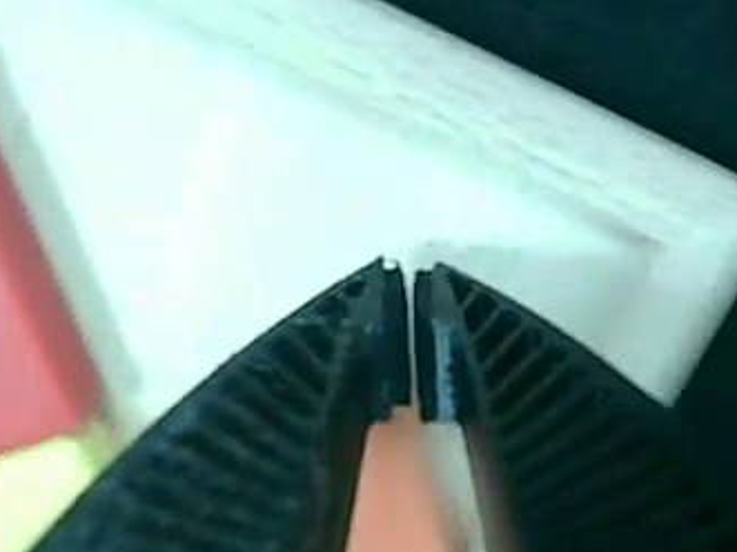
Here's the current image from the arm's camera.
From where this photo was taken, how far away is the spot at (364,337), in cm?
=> Close to 11.7 cm.
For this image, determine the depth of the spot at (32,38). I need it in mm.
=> About 130 mm from the camera.
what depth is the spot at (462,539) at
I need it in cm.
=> It's 14.1 cm away.
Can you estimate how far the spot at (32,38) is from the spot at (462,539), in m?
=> It's about 0.086 m.
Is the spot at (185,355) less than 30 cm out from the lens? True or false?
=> true
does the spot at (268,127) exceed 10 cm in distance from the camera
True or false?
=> true
